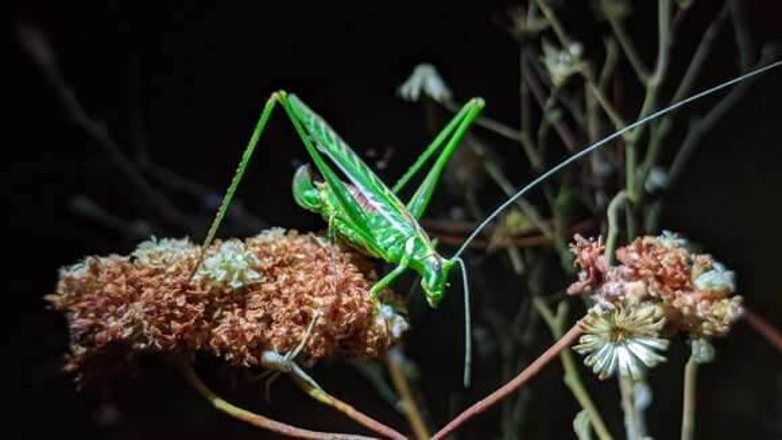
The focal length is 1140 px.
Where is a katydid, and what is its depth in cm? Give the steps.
Position in the image: (368, 199)
Edge pixels: (260, 120), (465, 274)
Span in the image = √((465 - 260)² + (274 - 120)²) = 256 px
Actual span ≈ 3.5 cm
Depth = focal length · actual span / span in the image = 1140 · 3.5 / 256 = 15.6 cm
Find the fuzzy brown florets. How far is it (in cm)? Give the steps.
Position in the image: (223, 303)
Edge pixels: (53, 305), (390, 294)
Span in the image = √((390 - 53)² + (305 - 294)²) = 337 px
Actual span ≈ 4.1 cm
Depth = focal length · actual span / span in the image = 1140 · 4.1 / 337 = 13.9 cm
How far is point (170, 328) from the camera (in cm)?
13.4
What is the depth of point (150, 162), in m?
0.210
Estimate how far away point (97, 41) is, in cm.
20.4
